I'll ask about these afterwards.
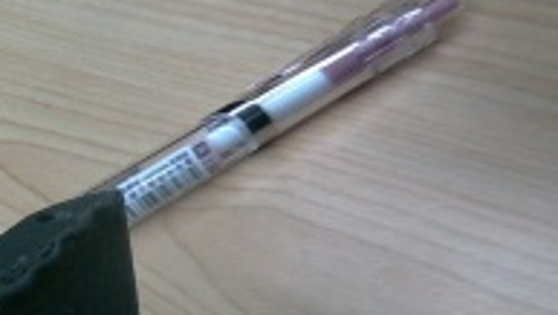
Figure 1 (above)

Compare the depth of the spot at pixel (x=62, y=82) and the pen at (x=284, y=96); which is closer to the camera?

Should be the pen at (x=284, y=96).

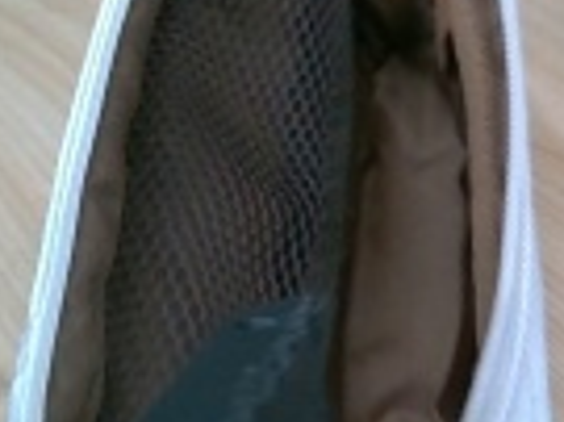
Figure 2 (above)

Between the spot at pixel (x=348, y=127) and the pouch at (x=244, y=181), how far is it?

Close to 4.1 cm.

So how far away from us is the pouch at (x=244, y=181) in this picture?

It's roughly 22.1 cm from the lens.

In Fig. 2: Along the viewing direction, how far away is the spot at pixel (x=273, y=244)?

About 21.8 cm from the camera.

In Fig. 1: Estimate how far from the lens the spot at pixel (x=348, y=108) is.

Roughly 14.3 cm.

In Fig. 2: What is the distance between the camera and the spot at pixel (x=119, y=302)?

17.5 cm.

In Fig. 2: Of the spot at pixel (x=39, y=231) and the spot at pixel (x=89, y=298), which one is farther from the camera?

It's the spot at pixel (x=39, y=231).

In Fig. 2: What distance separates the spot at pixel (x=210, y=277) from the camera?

20.2 cm or so.

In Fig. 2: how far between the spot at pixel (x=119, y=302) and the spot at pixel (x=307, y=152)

Estimated: 7.8 cm.

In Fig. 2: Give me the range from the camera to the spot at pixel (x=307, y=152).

The spot at pixel (x=307, y=152) sits about 23.6 cm away.

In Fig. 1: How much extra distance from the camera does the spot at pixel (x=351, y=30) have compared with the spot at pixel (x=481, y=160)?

2.4 cm behind.

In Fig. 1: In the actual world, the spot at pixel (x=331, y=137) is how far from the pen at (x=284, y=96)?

The distance is about 1.4 cm.

